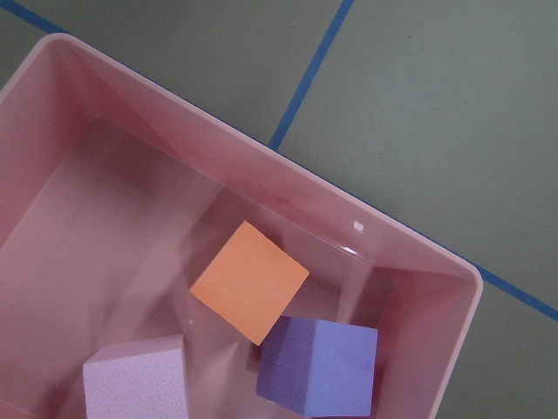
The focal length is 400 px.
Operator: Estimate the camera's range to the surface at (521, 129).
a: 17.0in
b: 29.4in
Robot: a
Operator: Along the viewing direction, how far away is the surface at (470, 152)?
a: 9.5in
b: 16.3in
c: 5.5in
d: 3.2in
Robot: b
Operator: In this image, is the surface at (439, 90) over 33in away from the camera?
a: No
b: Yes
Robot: a
